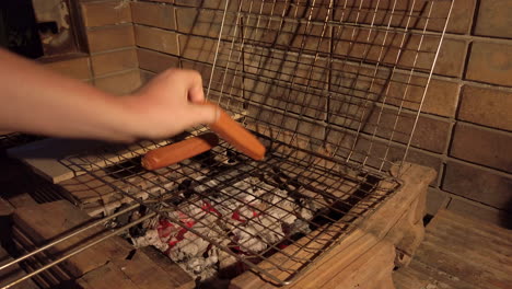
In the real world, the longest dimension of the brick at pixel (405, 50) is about twenty centimetres.
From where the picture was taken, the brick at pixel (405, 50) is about one hundred centimetres away.
